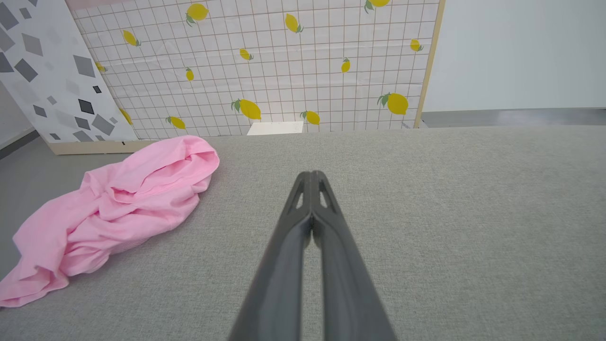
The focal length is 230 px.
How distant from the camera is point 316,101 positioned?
0.904m

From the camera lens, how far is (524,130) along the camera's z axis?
1.330ft

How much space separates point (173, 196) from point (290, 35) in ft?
2.289

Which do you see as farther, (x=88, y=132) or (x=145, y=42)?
(x=88, y=132)

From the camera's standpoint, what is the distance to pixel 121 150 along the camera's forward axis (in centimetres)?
111.8

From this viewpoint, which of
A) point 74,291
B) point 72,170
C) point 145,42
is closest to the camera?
point 74,291

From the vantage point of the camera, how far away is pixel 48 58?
849 millimetres

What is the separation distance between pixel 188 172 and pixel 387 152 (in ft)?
0.976

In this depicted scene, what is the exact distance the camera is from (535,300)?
0.182m

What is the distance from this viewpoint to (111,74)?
34.80 inches

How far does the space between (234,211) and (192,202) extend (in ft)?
0.179

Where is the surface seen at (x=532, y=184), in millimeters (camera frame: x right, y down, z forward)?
(295, 32, 282)

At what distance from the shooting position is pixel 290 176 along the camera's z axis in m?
0.332

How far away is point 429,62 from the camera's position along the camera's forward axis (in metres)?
0.791

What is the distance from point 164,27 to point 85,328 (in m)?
0.888

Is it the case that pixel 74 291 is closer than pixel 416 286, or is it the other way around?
pixel 416 286

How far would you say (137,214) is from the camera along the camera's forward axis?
246 mm

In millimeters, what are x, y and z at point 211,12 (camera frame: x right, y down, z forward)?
(-300, -486, 742)

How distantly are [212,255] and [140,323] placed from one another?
0.267 ft

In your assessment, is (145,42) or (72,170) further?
(72,170)

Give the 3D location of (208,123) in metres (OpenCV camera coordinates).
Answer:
(-0.408, -0.162, 0.993)

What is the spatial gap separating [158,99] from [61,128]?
0.594 metres

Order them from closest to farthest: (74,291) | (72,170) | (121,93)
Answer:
1. (74,291)
2. (121,93)
3. (72,170)
